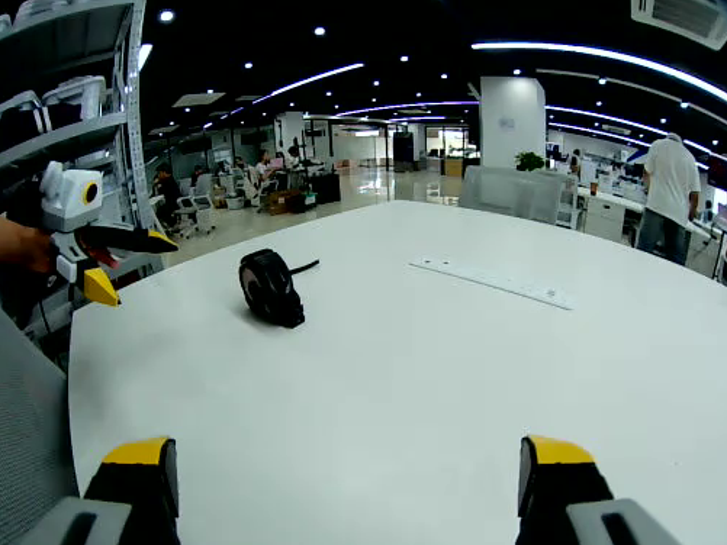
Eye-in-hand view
For the tape measure at (272, 287) versus point (476, 170), the deeper object is point (476, 170).
From where the picture was taken, point (350, 232) is about thirty inches away.
Depth-wise, of point (182, 415) and point (492, 128), the nearer is point (182, 415).
Comparing how far point (512, 174) and point (363, 355) are from the camera, the nearer is point (363, 355).
Going straight from the tape measure at (272, 287) to point (408, 145) covers two hundred fourteen inches.
